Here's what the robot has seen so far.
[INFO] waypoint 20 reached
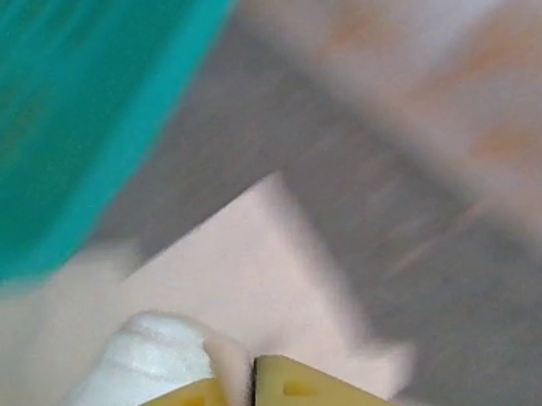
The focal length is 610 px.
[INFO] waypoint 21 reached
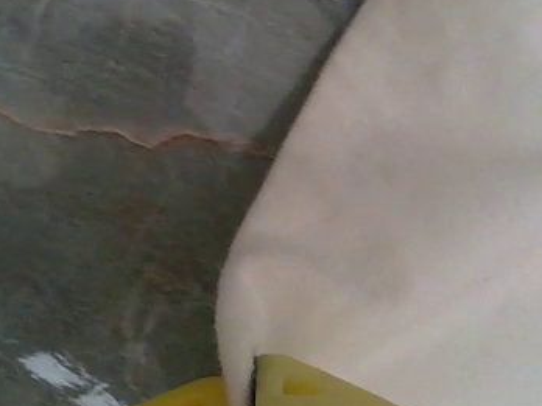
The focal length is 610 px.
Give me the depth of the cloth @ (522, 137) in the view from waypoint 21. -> 13.9 centimetres
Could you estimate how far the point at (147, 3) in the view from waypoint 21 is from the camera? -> 11.9 centimetres
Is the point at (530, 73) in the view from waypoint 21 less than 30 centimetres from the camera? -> yes
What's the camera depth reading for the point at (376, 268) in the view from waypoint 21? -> 13.8 centimetres
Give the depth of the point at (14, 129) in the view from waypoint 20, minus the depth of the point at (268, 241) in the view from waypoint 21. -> 20.0 centimetres
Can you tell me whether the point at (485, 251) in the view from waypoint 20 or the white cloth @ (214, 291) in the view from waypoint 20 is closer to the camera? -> the white cloth @ (214, 291) in the view from waypoint 20
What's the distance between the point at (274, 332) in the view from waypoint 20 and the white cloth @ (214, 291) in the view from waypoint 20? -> 4.7 centimetres
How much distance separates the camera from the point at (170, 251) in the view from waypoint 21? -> 13.0 centimetres
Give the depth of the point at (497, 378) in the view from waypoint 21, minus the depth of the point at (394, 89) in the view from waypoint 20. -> -30.4 centimetres
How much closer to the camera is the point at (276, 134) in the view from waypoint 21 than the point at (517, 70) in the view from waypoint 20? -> 26.2 centimetres
